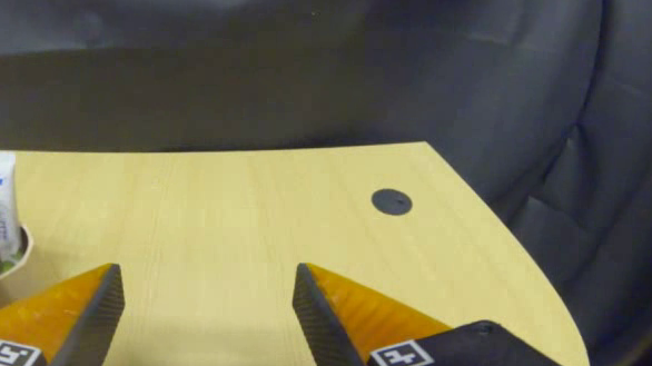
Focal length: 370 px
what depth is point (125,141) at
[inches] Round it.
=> 19 in
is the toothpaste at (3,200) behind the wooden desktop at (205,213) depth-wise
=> no
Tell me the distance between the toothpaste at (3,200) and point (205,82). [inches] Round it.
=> 13 in
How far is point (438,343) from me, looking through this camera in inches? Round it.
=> 4 in
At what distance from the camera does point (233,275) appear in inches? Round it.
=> 14 in
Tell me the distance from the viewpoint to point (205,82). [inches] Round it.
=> 18 in
